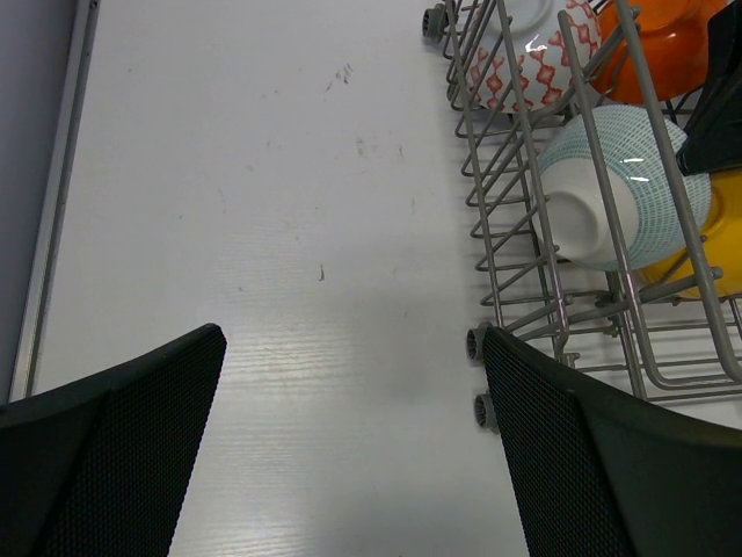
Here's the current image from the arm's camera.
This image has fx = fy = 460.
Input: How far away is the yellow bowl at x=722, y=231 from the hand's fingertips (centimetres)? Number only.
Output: 29.9
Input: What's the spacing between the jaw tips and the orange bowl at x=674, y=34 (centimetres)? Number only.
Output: 38.7
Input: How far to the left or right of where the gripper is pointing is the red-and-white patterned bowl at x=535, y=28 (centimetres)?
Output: right 13.0
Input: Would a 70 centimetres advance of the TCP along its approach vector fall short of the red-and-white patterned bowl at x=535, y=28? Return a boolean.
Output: False
